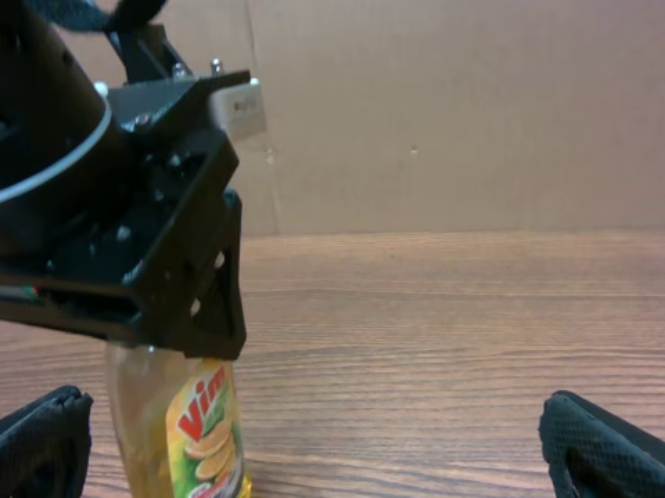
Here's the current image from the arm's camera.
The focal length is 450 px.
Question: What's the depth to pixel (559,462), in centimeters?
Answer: 8.9 cm.

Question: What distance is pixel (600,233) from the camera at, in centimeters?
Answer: 58.2 cm.

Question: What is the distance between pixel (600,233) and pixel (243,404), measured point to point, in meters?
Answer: 0.497 m.

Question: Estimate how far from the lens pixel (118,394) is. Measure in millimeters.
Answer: 176 mm.

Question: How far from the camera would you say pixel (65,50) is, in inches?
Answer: 4.6 in.

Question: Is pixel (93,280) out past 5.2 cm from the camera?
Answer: Yes.

